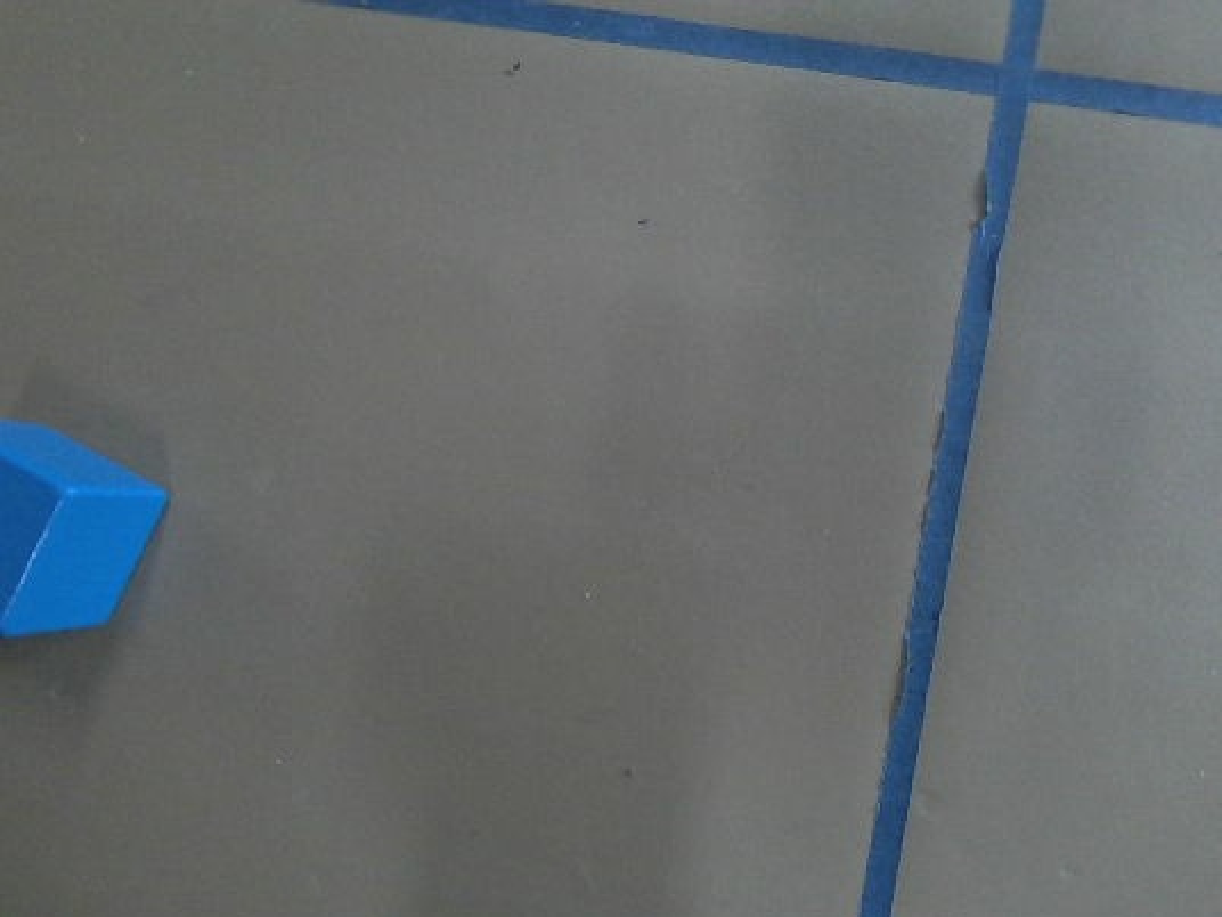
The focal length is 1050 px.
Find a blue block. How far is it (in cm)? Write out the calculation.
Location: (78, 518)
Endpoints: (84, 448), (84, 626)
Size in the image = 626 - 448 = 178 px
True size: about 5.7 cm
Depth = focal length * true size / size in the image = 1050 * 5.7 / 178 = 33.6 cm
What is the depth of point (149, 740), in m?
0.349
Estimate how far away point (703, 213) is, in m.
0.336
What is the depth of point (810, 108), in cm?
33.4
